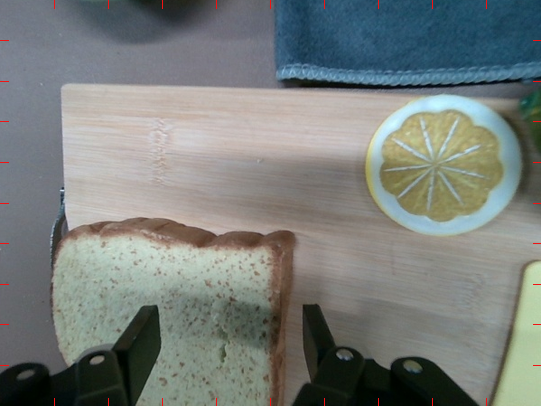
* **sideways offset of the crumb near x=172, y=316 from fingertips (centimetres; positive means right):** -3
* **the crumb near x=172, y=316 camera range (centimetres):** 18
